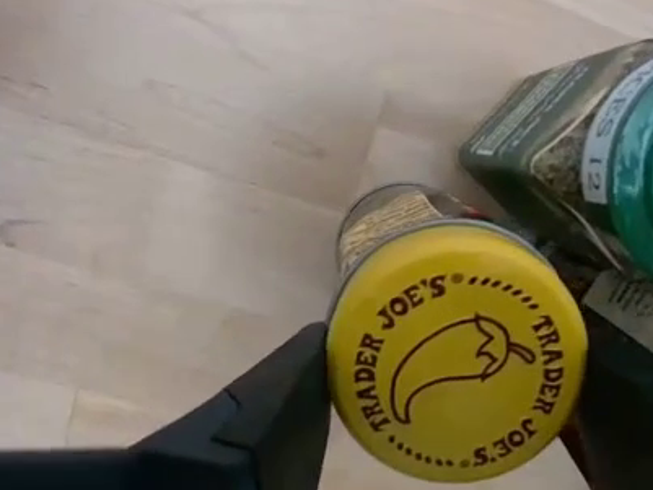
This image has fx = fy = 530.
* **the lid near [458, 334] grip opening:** 2 in
